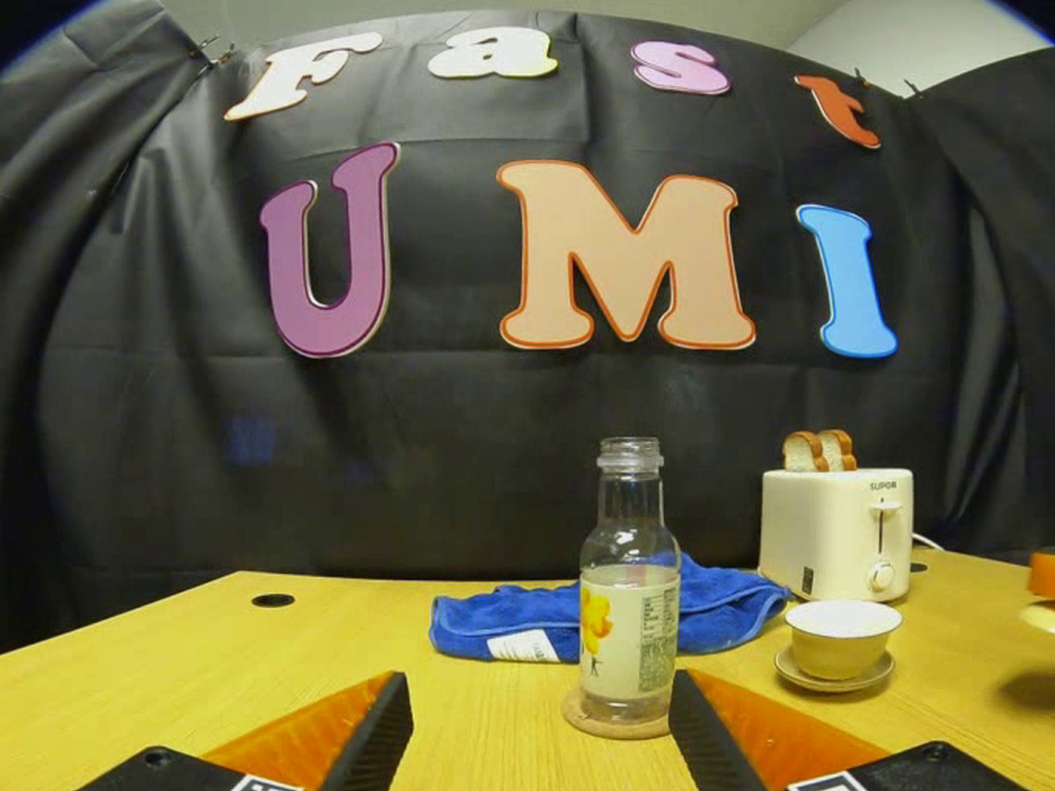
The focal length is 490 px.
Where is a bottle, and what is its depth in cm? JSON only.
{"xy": [633, 545], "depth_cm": 26.4}
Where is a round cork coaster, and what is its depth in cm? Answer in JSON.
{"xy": [646, 730], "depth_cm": 24.9}
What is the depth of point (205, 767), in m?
0.065
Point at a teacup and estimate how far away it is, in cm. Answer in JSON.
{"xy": [838, 627], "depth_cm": 27.6}
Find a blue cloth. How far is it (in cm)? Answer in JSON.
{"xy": [729, 599], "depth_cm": 42.3}
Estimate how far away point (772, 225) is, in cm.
61.3
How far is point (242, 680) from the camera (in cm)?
29.8
